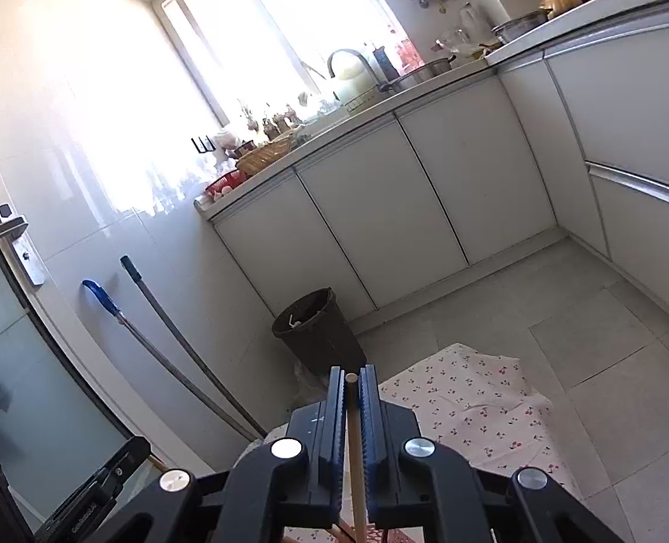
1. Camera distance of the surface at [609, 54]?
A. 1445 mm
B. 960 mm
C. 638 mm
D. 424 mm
D
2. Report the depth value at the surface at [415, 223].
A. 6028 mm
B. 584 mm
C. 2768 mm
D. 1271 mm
D
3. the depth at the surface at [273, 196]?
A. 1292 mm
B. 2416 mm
A
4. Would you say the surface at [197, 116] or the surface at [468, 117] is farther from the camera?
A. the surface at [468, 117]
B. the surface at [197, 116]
B
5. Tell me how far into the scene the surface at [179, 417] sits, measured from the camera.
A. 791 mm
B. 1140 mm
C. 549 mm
A
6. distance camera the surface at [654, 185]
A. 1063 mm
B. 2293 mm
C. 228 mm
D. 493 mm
D
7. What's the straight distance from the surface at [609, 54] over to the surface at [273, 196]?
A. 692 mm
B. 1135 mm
B
